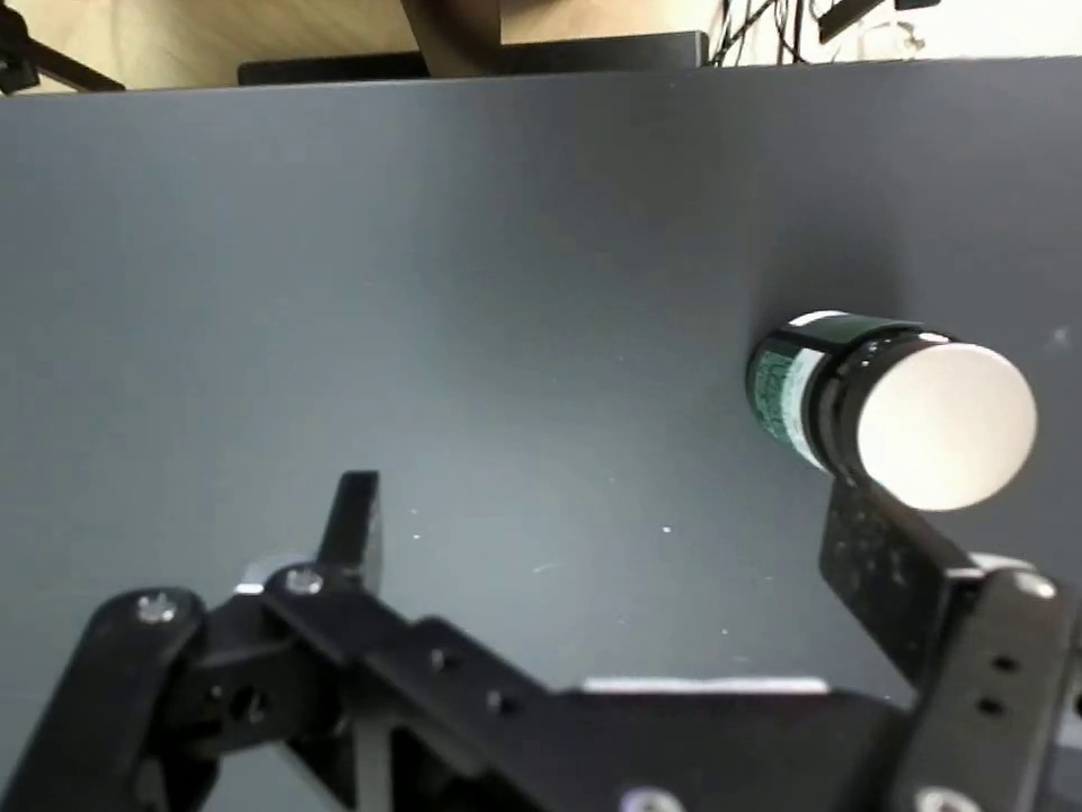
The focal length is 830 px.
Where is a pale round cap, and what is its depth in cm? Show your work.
Position in the image: (948, 413)
Edge pixels: (890, 369), (1005, 484)
Apparent size = √((1005 − 890)² + (484 − 369)²) = 163 px
Physical size ≈ 5.4 cm
Depth = focal length × physical size ÷ apparent size = 830 × 5.4 ÷ 163 = 27.5 cm
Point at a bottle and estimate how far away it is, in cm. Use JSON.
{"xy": [893, 402], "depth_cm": 26.7}
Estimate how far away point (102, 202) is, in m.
0.39
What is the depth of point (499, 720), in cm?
8.2
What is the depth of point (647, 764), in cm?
7.5
